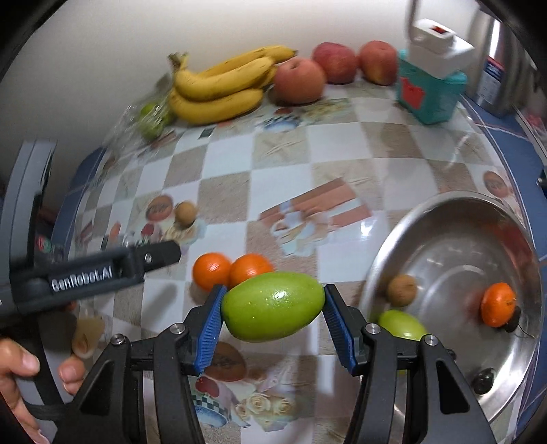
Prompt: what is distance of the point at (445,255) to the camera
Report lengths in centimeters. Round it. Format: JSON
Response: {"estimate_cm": 14}

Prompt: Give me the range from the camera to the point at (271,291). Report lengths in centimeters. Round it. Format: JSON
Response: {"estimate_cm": 10}

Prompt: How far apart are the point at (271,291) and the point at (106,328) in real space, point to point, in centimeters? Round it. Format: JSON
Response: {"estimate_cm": 28}

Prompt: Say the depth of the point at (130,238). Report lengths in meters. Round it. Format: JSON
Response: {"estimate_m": 0.25}

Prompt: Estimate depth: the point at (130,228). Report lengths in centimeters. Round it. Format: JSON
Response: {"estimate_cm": 26}

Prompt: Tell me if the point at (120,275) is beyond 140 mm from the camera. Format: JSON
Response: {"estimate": false}

